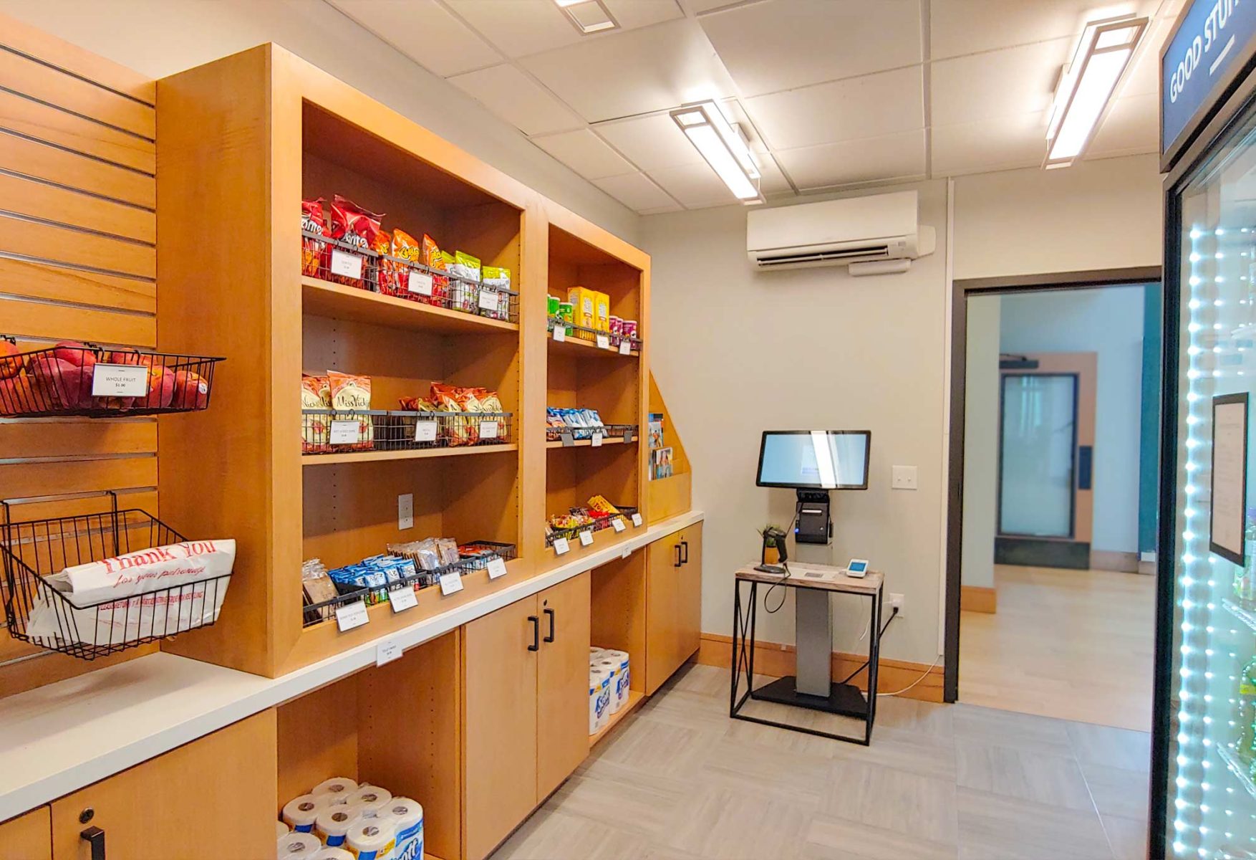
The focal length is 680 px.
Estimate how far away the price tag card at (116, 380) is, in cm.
129.4
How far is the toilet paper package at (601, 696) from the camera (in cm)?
302.3
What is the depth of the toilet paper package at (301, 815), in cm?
200.4
